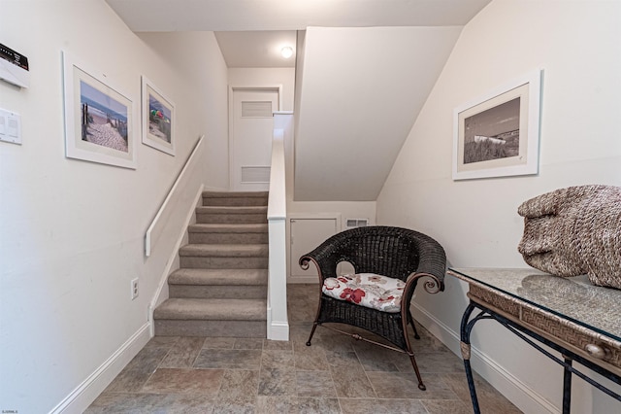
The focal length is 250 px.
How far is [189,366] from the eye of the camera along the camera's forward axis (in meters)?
1.54

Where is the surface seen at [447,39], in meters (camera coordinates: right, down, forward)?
(0.95, -1.15, 1.70)

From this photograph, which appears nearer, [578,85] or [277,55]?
[578,85]

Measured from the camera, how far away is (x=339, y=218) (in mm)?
3186

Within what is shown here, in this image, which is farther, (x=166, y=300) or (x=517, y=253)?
(x=166, y=300)

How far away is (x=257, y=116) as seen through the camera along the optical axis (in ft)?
14.1

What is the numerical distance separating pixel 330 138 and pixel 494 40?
133 centimetres

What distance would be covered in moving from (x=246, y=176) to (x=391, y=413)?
12.5ft

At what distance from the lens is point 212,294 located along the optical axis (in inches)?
82.6

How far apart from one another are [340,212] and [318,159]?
0.89 m

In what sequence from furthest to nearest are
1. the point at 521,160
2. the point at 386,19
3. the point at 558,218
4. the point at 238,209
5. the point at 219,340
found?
the point at 238,209, the point at 219,340, the point at 386,19, the point at 521,160, the point at 558,218

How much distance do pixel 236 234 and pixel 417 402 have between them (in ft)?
6.52

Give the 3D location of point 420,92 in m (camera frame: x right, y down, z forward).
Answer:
(0.90, -0.93, 2.01)

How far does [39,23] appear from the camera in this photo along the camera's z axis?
3.37ft

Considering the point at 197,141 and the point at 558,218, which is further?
the point at 197,141

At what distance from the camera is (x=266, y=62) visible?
403 centimetres

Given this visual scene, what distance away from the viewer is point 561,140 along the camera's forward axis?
3.54ft

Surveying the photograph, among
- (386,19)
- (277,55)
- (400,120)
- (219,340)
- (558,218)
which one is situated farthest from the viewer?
(277,55)

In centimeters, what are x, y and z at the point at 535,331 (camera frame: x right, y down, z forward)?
(67, 37, 74)

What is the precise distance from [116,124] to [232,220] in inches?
62.7

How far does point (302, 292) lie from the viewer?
2.88 metres

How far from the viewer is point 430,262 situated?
148 centimetres

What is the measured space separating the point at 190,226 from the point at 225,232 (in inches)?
14.3
